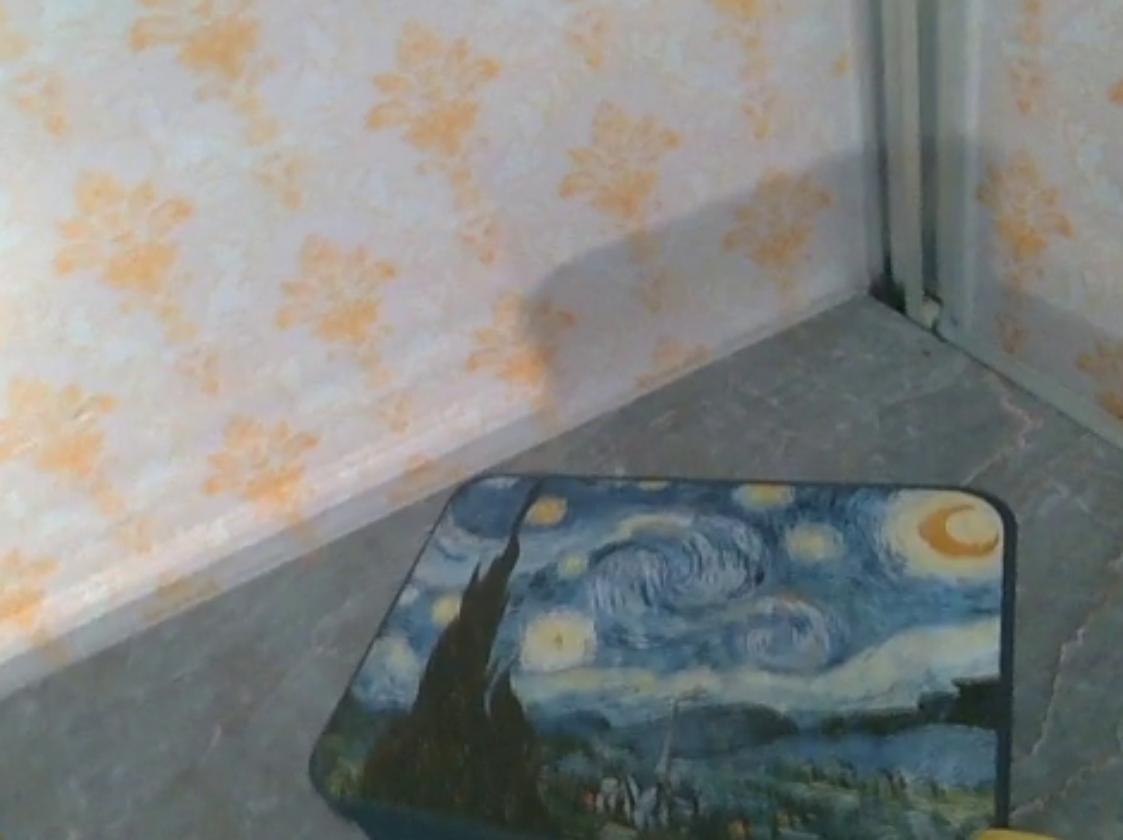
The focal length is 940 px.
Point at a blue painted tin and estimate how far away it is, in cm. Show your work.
Location: (690, 678)
Endpoints: (357, 668), (1009, 776)
Apparent size = √((1009 − 357)² + (776 − 668)²) = 661 px
Physical size ≈ 17.2 cm
Depth = focal length × physical size ÷ apparent size = 940 × 17.2 ÷ 661 = 24.5 cm
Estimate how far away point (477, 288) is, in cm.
44.4
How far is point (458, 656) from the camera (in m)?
0.273
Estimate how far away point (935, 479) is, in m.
0.365
